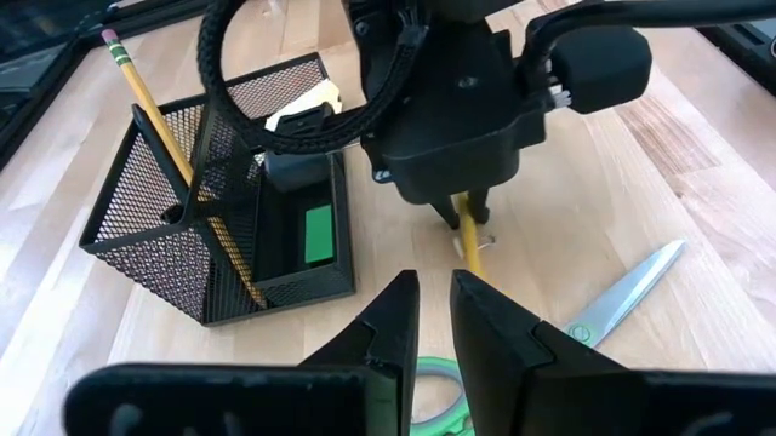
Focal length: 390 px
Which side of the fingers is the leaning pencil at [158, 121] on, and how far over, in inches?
left: 5.8 in
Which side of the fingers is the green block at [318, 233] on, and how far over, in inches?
left: 2.4 in
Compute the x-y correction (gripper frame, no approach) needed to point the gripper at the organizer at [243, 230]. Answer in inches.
left: 3.8 in / down: 1.1 in
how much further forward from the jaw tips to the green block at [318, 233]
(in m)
around 0.150 m
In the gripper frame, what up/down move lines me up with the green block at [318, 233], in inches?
down: 1.6 in
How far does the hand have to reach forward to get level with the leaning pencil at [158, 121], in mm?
around 135 mm
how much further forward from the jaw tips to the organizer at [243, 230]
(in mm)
around 117 mm
